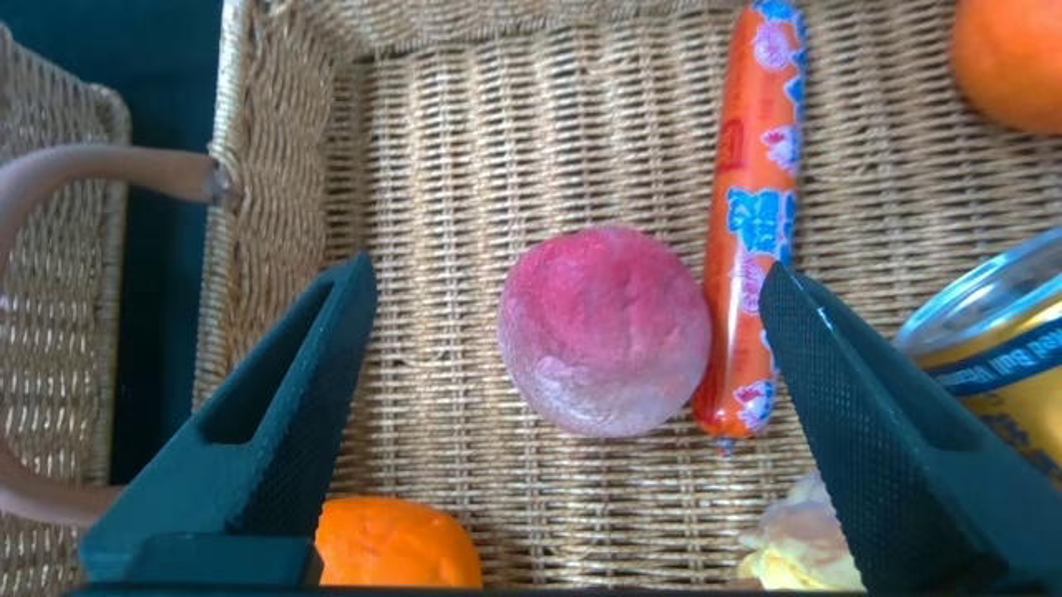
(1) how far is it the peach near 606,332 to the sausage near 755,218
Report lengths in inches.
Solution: 2.9
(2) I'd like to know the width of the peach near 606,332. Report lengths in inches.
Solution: 2.7
